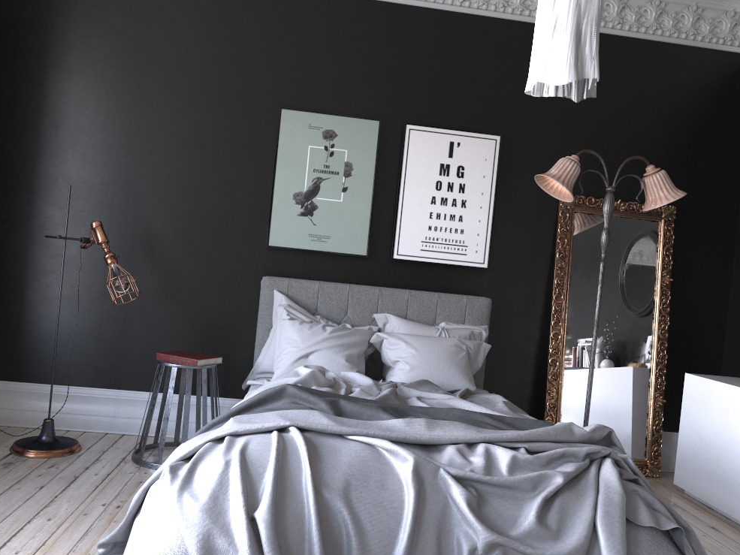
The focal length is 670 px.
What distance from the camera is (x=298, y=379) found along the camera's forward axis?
3.56 m

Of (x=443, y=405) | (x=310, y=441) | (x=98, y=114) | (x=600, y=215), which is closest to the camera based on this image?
(x=310, y=441)

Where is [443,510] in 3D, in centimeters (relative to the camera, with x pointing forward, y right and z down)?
(255, 28, 90)

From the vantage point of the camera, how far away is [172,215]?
201 inches

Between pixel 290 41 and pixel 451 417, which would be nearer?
pixel 451 417

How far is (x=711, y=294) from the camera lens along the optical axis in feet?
18.2

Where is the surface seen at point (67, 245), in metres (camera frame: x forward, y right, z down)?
(5.02, -2.27, -0.24)

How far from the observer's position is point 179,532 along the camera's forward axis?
7.77 ft

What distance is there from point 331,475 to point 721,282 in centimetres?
436

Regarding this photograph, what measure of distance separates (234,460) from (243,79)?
343 centimetres

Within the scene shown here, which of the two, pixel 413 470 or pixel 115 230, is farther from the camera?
pixel 115 230

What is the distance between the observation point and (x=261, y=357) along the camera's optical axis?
191 inches

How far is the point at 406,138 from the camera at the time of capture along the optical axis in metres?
5.22

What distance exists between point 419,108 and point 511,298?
1682mm

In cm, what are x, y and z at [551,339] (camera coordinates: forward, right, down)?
(527, 144, 49)

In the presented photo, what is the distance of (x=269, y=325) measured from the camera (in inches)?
197

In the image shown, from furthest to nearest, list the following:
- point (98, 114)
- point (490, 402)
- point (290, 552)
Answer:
point (98, 114) → point (490, 402) → point (290, 552)

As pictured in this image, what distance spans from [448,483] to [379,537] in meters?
0.34

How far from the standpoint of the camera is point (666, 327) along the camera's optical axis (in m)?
5.39

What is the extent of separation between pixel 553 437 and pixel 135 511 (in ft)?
6.09

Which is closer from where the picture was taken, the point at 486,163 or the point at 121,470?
the point at 121,470

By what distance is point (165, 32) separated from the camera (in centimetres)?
507

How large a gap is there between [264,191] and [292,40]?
1177 millimetres
